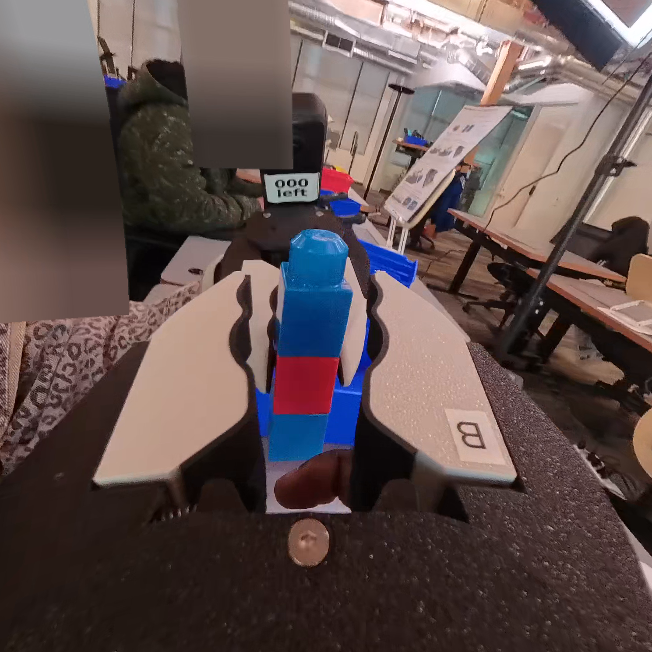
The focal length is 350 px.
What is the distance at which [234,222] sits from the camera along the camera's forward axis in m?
1.02

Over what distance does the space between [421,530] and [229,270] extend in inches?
7.80

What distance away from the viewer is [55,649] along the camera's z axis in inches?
1.68

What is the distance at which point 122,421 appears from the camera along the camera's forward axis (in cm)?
7.1

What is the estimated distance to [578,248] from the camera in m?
2.82

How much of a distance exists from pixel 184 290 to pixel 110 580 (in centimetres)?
32.2

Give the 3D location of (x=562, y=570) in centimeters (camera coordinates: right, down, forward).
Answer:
(3.4, 3.5, 5.6)

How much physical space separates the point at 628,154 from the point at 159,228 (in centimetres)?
623.2

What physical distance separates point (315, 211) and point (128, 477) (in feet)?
0.78

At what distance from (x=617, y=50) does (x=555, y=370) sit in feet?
7.63

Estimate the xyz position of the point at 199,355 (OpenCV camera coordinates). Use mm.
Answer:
(-32, 7, 87)

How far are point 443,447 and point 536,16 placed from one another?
20.229ft

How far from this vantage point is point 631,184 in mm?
4598

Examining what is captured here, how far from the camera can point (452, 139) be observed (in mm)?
1186

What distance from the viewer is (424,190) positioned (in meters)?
1.14

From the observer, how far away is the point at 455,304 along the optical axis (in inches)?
128.04

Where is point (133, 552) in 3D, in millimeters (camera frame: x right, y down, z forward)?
(-27, 31, 50)

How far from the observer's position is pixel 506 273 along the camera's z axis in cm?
244.5
